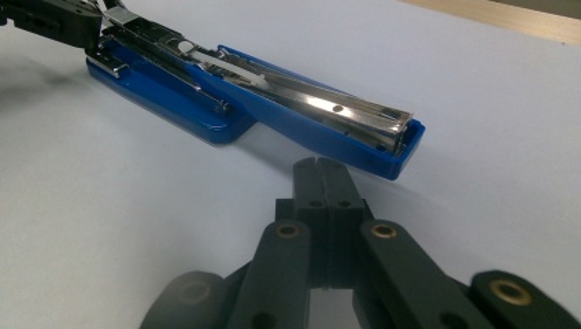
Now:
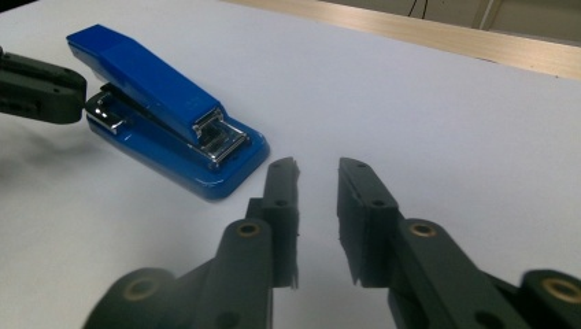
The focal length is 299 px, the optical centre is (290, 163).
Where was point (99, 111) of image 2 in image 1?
[100, 54]
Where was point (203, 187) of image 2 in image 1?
[208, 130]
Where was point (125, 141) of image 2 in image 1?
[127, 86]
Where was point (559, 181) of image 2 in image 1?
[560, 138]
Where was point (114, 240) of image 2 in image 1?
[118, 178]
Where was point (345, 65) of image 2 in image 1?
[353, 24]
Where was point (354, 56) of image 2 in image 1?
[361, 17]
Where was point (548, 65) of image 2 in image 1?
[554, 36]
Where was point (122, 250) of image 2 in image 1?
[126, 187]
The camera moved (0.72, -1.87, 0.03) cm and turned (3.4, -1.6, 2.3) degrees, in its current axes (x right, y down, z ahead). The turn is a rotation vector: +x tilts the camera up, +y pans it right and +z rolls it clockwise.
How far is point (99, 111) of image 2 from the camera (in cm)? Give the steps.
Match in image 1: (100, 54)
Lens distortion: small
Corrected for the turn = (100, 54) rotated by (-3.4, 1.6, -2.3) degrees = (111, 83)
Parallax in y = 83 − 111 = -28 px
Pixels from centre = 83 − 163 = -80 px
Depth = (focal length × move down − pixels from centre × move ahead) / parallax = (299 × (-1.87) − (-80) × 0.03) / (-28) = (-559.13 − (-2.4)) / (-28) = -556.73 / (-28) = 19.9 cm
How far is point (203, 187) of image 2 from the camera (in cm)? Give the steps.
Match in image 1: (208, 130)
Lens distortion: small
Corrected for the turn = (208, 130) rotated by (-3.4, 1.6, -2.3) degrees = (216, 151)
Parallax in y = 151 − 187 = -36 px
Pixels from centre = 151 − 163 = -12 px
Depth = (focal length × move down − pixels from centre × move ahead) / parallax = (299 × (-1.87) − (-12) × 0.03) / (-36) = (-559.13 − (-0.36)) / (-36) = -558.77 / (-36) = 15.5 cm
